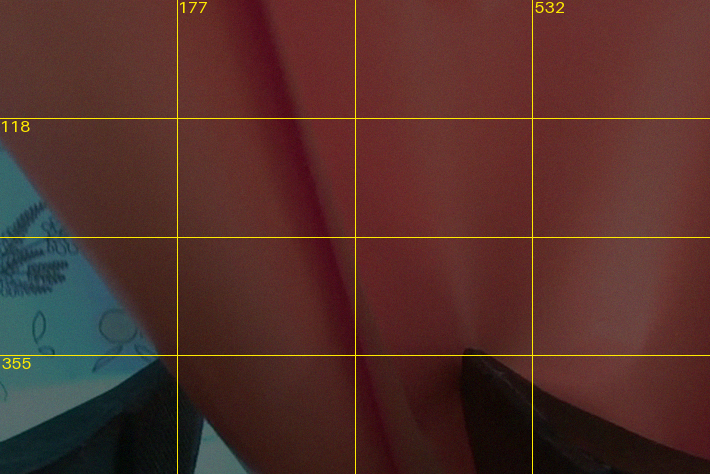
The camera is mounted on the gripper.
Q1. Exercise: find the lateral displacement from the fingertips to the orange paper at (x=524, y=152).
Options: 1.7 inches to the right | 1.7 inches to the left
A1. 1.7 inches to the right

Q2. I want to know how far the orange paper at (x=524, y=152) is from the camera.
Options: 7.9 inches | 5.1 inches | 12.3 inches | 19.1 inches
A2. 5.1 inches

